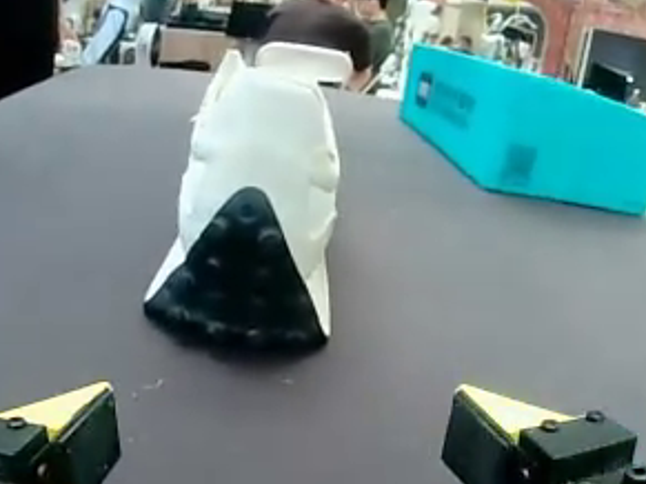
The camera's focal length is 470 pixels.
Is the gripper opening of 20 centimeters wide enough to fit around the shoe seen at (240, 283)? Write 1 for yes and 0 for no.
1
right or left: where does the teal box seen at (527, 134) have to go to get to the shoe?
Left.
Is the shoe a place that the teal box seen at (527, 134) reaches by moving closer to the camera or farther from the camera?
Closer.
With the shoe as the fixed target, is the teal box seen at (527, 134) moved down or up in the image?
Down.
